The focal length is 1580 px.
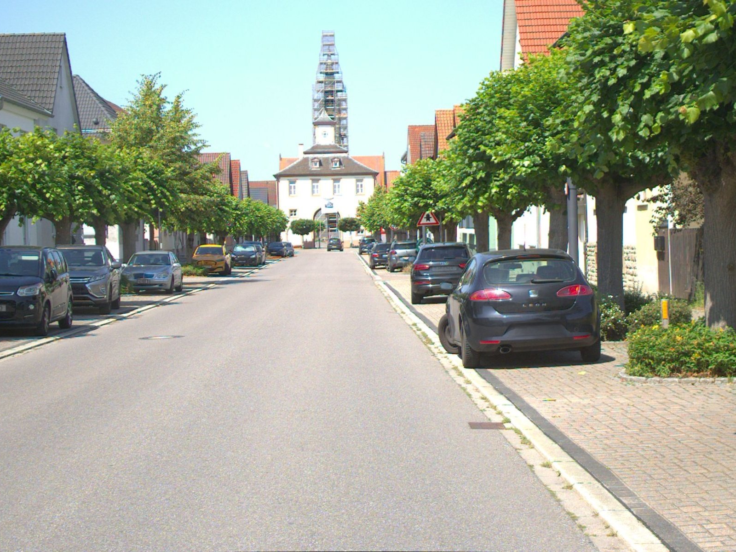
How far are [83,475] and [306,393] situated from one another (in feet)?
19.4

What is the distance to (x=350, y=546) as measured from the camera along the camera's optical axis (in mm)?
8219

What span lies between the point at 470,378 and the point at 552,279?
1856 mm

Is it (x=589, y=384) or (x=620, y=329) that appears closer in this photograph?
(x=589, y=384)

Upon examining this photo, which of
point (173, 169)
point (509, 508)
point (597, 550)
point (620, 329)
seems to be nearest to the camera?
point (597, 550)

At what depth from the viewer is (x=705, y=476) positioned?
10255mm

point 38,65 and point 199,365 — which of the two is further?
point 38,65

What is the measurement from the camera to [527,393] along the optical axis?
53.7 feet

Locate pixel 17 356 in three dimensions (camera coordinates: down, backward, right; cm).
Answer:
(120, -2352, -524)

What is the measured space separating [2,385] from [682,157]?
27.6ft

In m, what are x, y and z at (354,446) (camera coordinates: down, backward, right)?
(1.30, -12.10, -0.11)

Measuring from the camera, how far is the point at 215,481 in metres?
10.4

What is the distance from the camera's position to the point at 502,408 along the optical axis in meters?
15.1

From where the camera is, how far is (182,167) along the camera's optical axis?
56.9 metres

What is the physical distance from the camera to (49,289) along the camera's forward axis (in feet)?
93.5

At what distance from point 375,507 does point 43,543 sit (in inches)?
81.2

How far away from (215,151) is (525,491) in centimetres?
5508

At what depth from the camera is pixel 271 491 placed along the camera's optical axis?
9916mm

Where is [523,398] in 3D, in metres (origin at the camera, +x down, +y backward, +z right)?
(1.23, -15.89, 1.57)

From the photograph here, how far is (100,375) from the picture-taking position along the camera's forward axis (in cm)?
1940

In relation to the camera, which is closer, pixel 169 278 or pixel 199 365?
pixel 199 365

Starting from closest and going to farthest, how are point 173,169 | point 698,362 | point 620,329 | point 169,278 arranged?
point 698,362
point 620,329
point 169,278
point 173,169

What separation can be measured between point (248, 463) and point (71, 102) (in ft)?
164
